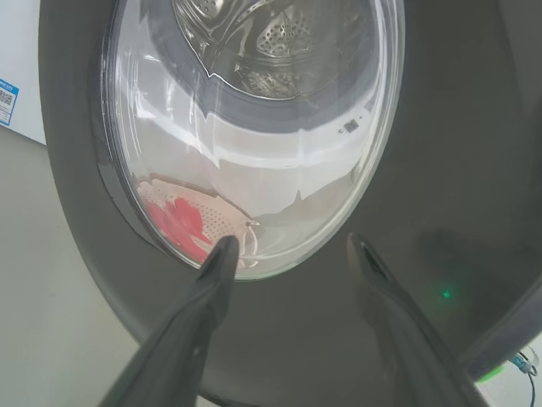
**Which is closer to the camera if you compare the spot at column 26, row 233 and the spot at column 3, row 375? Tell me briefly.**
Closer: the spot at column 3, row 375

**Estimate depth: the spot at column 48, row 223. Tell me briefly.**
Approximately 52.7 centimeters.

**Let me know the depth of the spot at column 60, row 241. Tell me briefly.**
Roughly 52.9 centimeters.

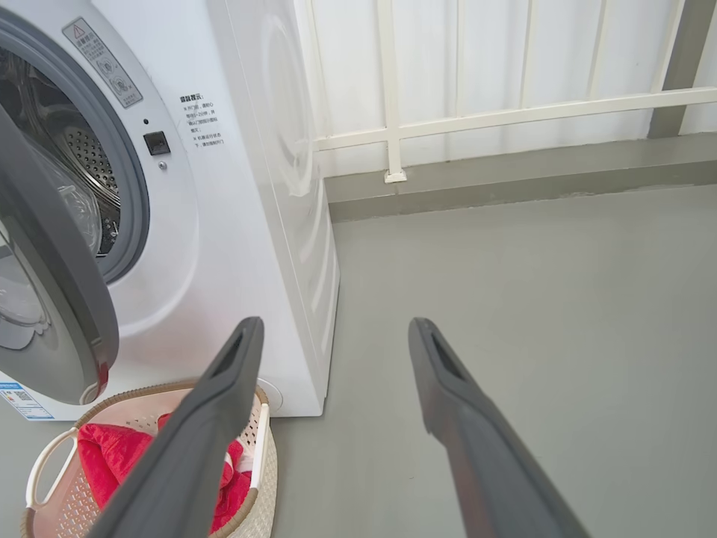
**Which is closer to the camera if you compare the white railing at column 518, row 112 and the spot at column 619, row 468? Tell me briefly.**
Closer: the spot at column 619, row 468

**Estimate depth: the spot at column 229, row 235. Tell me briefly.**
Approximately 40.2 centimeters.

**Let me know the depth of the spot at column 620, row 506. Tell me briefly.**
Roughly 46.2 centimeters.

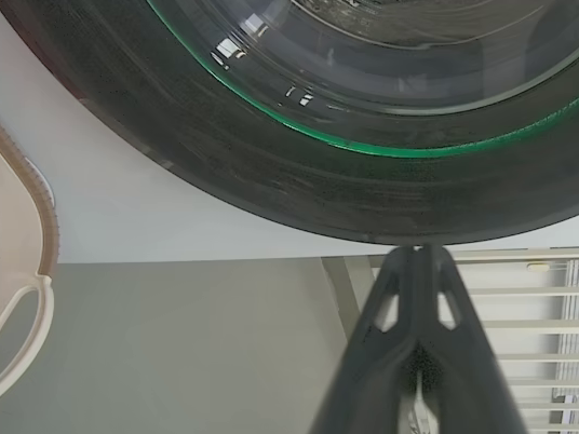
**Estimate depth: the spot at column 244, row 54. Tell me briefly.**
Approximately 36.2 centimeters.

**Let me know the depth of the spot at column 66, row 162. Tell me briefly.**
Roughly 47.5 centimeters.

